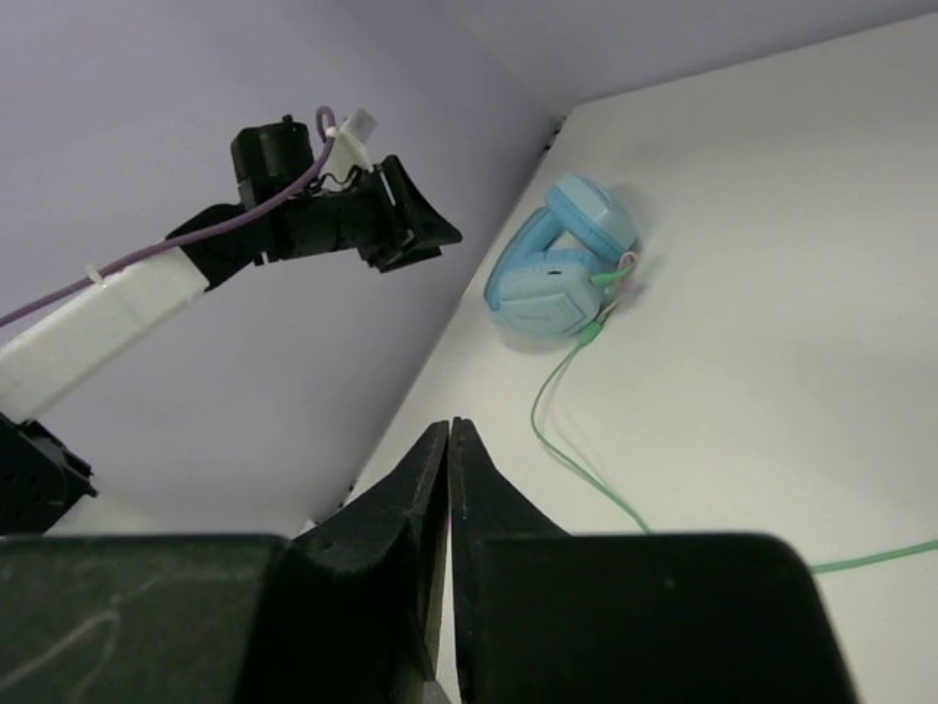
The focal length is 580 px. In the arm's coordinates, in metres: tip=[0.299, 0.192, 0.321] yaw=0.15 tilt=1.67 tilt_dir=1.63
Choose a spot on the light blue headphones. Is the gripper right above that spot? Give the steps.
Light blue headphones: at (545, 289)
Where the gripper would land: (888, 698)
Gap right in the image ≈ -0.101 m
Gap up in the image ≈ 0.359 m
Image right, in the arm's axes = (cos(yaw), sin(yaw)) = (cos(0.15), sin(0.15)) = (0.989, 0.149)
Image up, in the arm's axes = (-sin(yaw), cos(yaw)) = (-0.149, 0.989)
Move = gap right · image right + gap up · image up = -0.101 · (0.989, 0.149) + 0.359 · (-0.149, 0.989) = (-0.153, 0.340) m
Target = tip + move = (0.299, 0.192) + (-0.153, 0.340) = (0.146, 0.532) m
Length of the move = √((-0.153)² + 0.340²) = 0.373 m
Lined up (within 0.02 m)? 0.373 ≥ 0.02, so no
